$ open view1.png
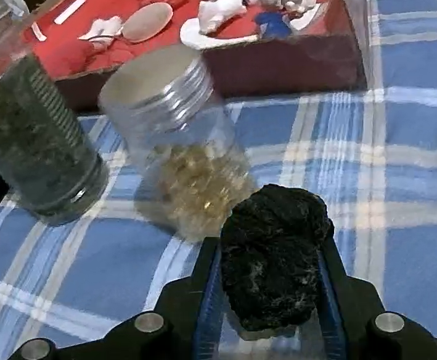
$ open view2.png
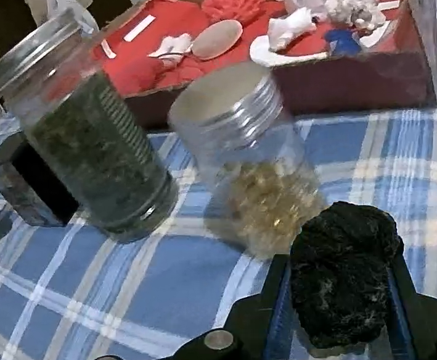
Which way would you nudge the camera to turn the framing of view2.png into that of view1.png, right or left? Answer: Right
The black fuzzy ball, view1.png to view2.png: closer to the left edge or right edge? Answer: Right edge
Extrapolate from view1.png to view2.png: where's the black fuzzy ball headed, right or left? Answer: Right
